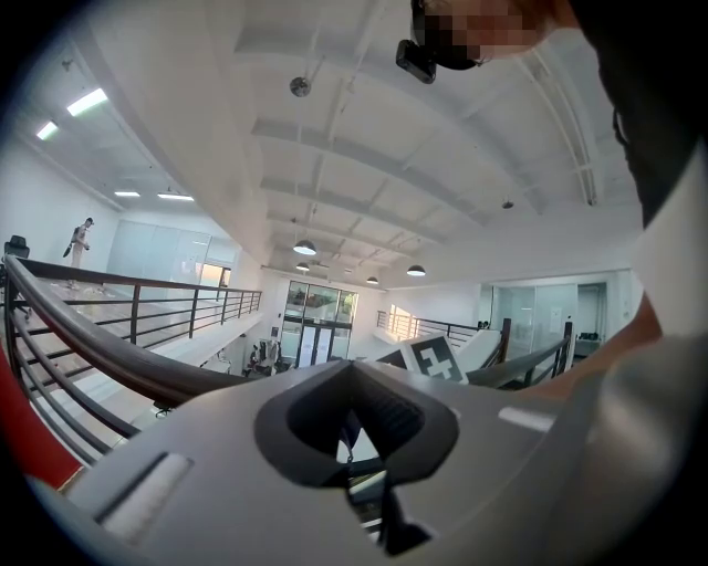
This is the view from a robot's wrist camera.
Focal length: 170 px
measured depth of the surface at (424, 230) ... 176.4 in
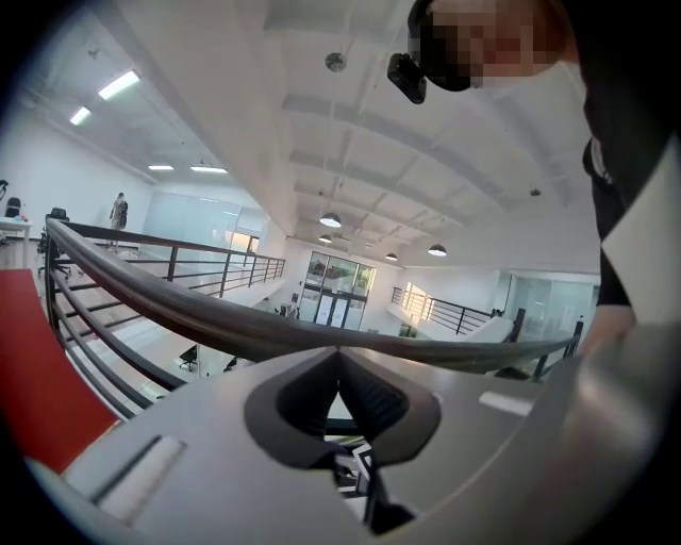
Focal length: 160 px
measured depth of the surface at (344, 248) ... 292.5 in
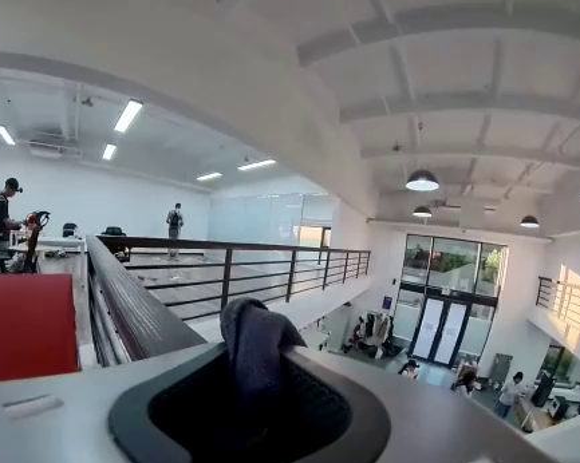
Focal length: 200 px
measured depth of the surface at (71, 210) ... 151.9 in
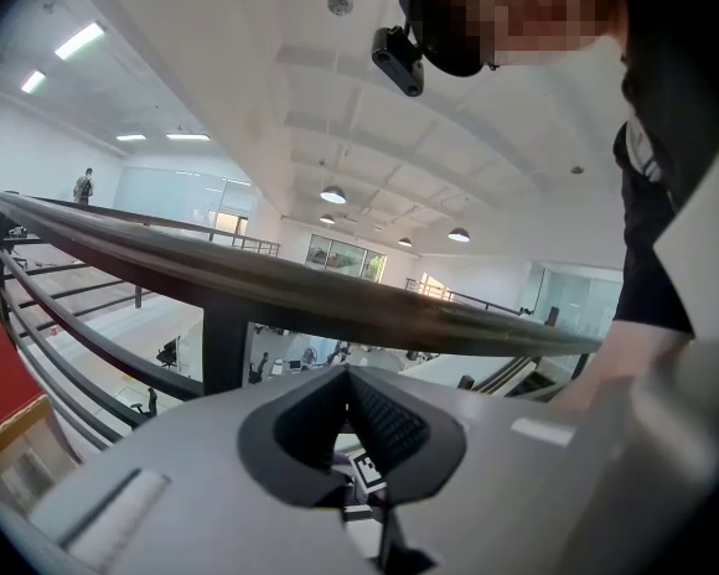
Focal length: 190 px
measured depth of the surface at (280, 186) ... 180.4 in
